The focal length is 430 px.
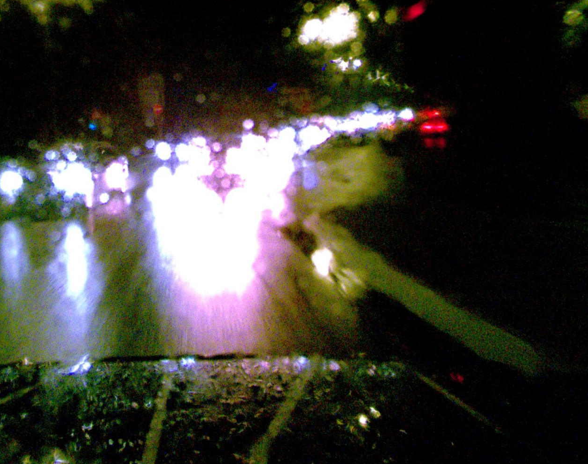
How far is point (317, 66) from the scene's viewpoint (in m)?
26.8

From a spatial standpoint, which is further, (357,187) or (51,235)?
(357,187)

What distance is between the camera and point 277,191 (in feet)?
39.4

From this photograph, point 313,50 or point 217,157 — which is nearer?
point 217,157

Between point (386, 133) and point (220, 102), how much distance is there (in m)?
63.6

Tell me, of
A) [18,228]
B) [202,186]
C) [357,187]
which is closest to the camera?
[18,228]

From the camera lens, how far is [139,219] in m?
8.46

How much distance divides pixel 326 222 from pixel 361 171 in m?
9.63

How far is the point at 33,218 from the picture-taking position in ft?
26.1

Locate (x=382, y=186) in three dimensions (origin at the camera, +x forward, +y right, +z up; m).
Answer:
(12.36, 2.21, 1.29)

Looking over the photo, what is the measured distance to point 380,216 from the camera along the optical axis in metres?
7.88

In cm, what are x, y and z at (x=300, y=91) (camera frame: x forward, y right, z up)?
(2734, 48, 892)

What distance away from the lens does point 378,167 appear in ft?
58.3

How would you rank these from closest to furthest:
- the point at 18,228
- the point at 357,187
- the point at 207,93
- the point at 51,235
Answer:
the point at 51,235 → the point at 18,228 → the point at 357,187 → the point at 207,93

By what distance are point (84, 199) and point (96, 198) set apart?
63cm

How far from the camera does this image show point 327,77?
2696cm

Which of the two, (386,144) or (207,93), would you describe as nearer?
(386,144)

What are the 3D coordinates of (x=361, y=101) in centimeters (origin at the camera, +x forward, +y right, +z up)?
(3775, 563, 1113)

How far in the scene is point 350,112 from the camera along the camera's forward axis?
125 feet

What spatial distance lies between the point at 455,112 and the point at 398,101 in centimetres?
6719

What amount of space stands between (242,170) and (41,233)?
7569 millimetres

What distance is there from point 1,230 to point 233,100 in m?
63.5

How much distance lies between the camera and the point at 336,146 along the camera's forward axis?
103 ft
